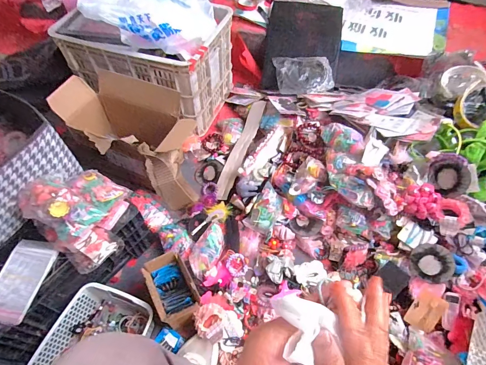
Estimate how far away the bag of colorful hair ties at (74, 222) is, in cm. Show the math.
Endpoints: (36, 180), (112, 254)
Actual size: about 22.9 cm
Apparent size = sqrt((112 - 36)^2 + (254 - 180)^2) = 106 px
Focal length: about 310 px
Distance = focal length * actual size / apparent size = 310 * 22.9 / 106 = 67.0 cm
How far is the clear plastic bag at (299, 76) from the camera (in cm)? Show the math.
Endpoints: (275, 75), (333, 75)
Actual size: about 20.9 cm
Apparent size = 333 - 275 = 58 px
Distance = focal length * actual size / apparent size = 310 * 20.9 / 58 = 111.7 cm
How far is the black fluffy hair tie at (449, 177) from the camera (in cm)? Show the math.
Endpoints: (427, 174), (471, 174)
Actual size: about 11.0 cm
Apparent size = 471 - 427 = 44 px
Distance = focal length * actual size / apparent size = 310 * 11.0 / 44 = 77.5 cm
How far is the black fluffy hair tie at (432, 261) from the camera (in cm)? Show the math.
Endpoints: (410, 263), (455, 263)
Actual size: about 11.0 cm
Apparent size = 455 - 410 = 45 px
Distance = focal length * actual size / apparent size = 310 * 11.0 / 45 = 75.8 cm
